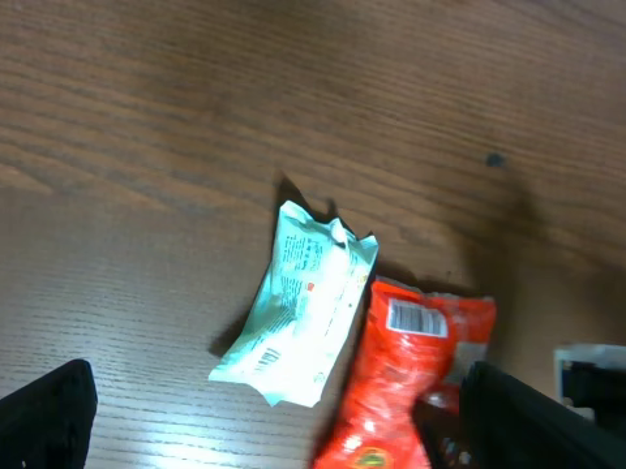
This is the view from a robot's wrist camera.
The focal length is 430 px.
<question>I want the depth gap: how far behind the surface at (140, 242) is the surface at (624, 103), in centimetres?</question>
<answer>11.6</answer>
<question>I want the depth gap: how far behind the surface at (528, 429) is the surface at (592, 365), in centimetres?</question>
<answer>15.8</answer>
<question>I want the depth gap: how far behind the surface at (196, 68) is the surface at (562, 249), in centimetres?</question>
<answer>9.9</answer>
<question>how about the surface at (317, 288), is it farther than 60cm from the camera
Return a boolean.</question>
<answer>false</answer>
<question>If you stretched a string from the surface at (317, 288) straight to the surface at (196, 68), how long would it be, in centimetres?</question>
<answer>16.7</answer>
